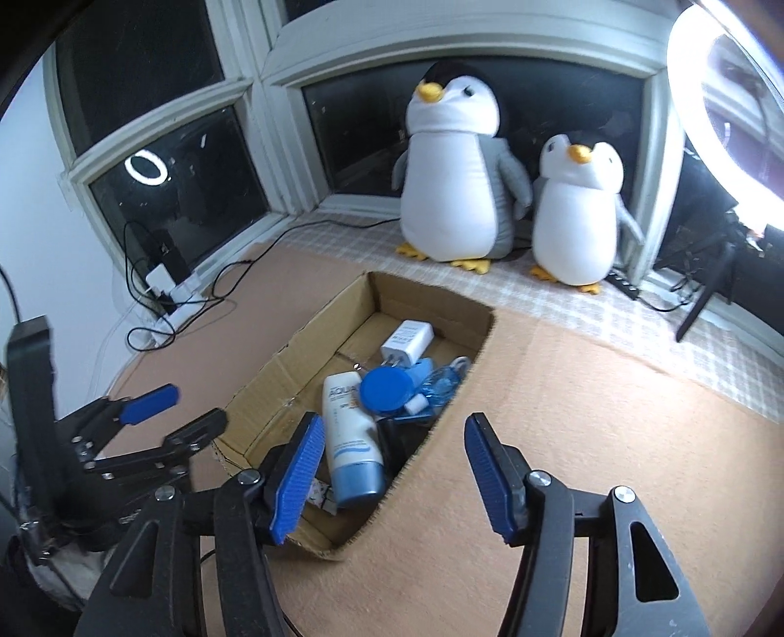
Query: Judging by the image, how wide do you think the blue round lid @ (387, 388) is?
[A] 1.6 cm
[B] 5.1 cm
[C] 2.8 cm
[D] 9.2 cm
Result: [B] 5.1 cm
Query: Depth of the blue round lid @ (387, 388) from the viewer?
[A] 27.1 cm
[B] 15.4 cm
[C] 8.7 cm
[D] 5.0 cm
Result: [A] 27.1 cm
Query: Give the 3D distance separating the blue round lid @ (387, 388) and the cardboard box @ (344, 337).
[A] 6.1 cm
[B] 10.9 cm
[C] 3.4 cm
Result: [B] 10.9 cm
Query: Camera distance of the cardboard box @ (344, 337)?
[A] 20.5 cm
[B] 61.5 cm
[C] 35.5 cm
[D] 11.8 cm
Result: [C] 35.5 cm
